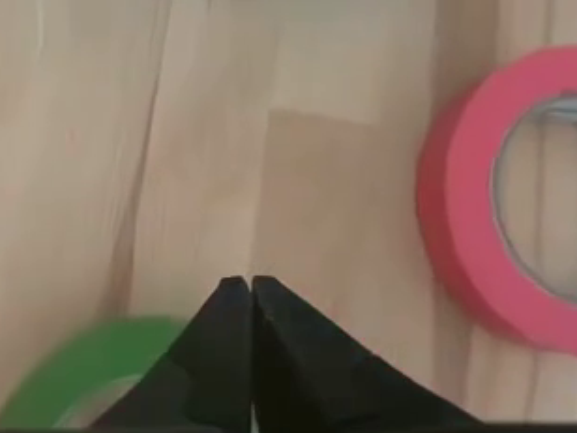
The spot at pixel column 77, row 107 — depth?
22.8 cm

what is distance of the spot at pixel column 480, row 308 to the camera
24.0 cm

I want to know how far the spot at pixel column 332, row 261 is from the camera.
24.5 cm

